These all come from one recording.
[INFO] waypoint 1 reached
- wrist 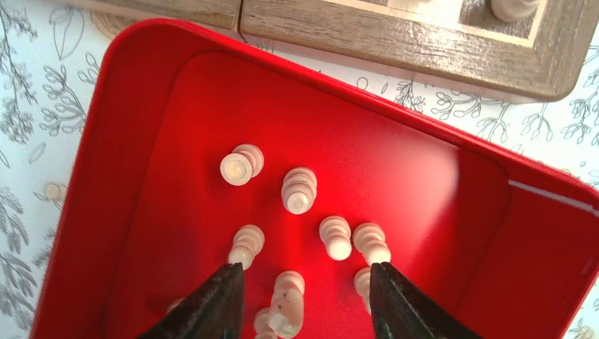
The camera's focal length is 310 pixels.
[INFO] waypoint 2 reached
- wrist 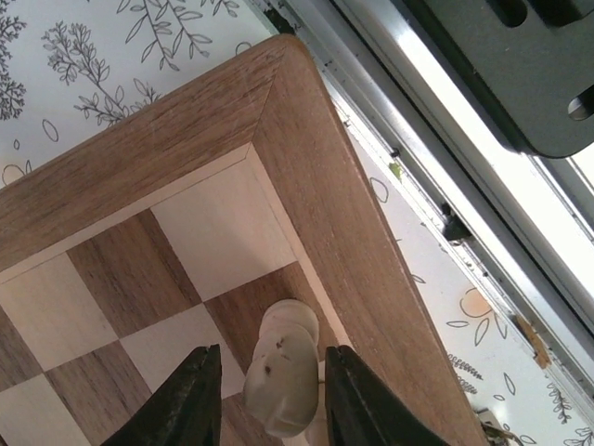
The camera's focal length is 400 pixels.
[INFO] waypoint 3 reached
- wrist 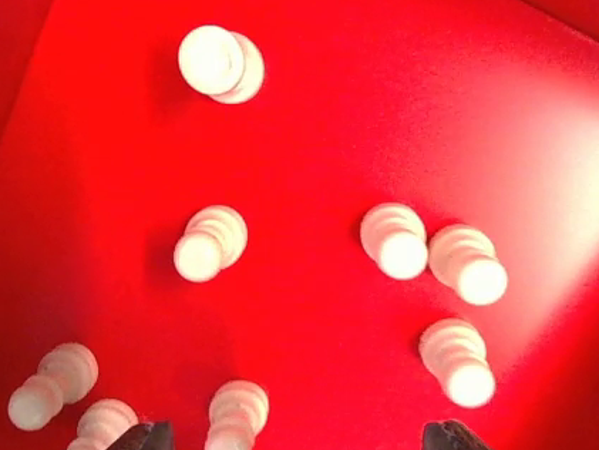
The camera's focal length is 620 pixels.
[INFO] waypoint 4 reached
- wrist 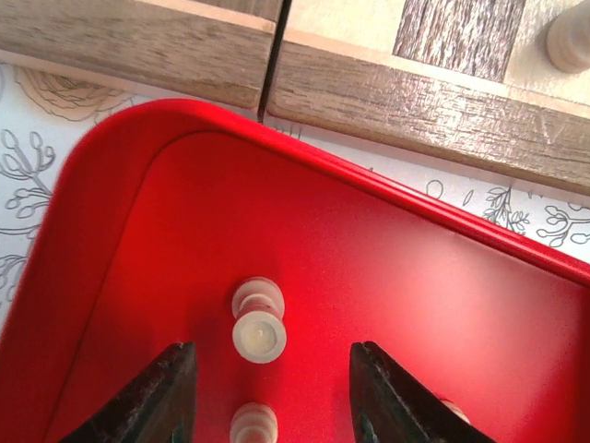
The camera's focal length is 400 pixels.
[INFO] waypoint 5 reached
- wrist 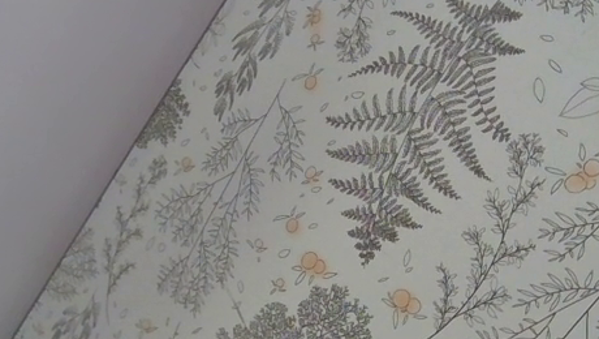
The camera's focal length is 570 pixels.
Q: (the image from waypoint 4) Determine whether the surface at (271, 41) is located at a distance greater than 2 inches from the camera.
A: yes
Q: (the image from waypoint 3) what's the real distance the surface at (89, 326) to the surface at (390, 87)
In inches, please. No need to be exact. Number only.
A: 4
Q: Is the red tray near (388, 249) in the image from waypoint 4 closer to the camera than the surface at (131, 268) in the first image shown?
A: yes
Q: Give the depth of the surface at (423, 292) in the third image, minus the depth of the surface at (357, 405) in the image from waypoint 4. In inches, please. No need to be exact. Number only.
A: 3
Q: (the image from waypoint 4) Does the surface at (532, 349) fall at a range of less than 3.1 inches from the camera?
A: no
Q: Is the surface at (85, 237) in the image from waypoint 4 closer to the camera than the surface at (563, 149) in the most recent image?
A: yes
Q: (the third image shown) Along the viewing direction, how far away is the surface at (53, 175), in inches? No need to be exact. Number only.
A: 6
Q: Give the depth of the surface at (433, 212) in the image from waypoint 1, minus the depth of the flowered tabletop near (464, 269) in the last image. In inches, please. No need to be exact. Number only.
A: -5
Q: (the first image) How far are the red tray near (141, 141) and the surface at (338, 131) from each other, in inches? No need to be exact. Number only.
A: 4
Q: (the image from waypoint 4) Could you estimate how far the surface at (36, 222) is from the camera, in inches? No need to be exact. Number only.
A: 5
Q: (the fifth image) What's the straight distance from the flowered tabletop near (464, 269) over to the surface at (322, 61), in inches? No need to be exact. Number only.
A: 6
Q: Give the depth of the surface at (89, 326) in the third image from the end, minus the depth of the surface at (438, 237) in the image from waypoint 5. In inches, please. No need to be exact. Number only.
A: -5
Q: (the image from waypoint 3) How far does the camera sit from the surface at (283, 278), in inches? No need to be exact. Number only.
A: 6
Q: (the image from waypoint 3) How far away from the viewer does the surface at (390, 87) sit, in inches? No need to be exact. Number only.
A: 6
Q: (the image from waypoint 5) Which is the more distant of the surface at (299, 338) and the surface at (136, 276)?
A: surface at (136, 276)
